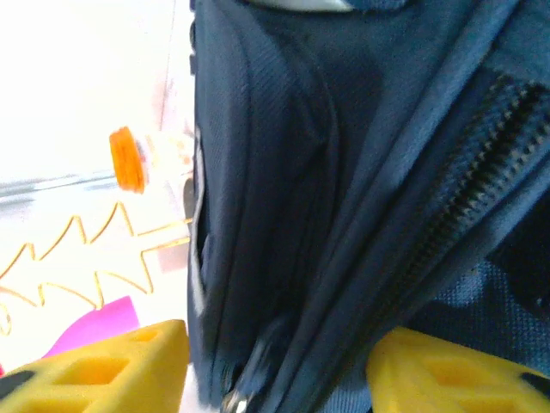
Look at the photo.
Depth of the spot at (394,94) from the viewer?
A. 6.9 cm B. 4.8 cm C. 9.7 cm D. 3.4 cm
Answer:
A.
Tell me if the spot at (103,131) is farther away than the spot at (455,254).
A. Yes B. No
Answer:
A.
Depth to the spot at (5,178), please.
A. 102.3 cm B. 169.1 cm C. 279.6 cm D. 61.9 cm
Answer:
D.
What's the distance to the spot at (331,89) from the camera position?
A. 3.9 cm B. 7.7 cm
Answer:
B.
